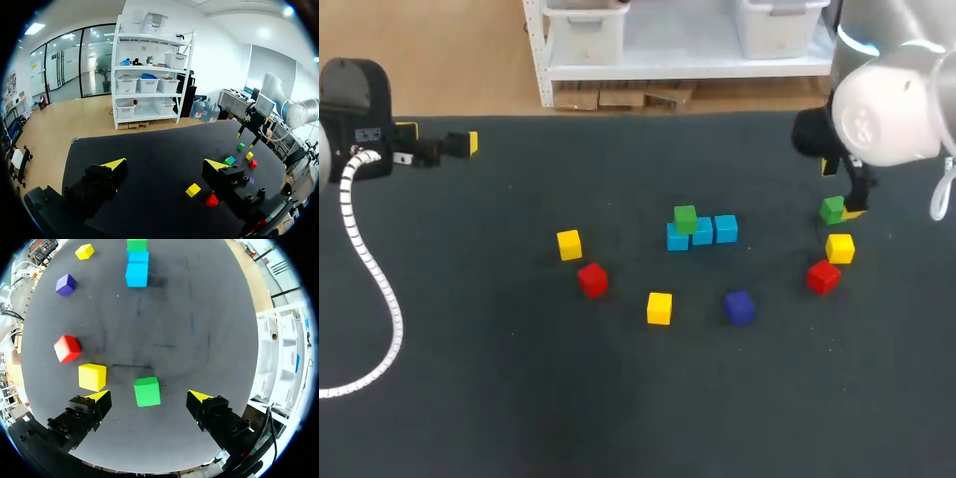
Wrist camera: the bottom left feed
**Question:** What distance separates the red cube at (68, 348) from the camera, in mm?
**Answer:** 110 millimeters

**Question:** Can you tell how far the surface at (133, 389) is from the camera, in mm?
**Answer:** 148 millimeters

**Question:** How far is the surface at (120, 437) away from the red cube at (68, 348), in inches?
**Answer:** 7.2 inches

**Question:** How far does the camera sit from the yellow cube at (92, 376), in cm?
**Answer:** 11.4 centimeters

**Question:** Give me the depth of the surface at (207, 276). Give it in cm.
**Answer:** 14.5 centimeters

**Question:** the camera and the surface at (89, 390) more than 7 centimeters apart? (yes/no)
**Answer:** Yes

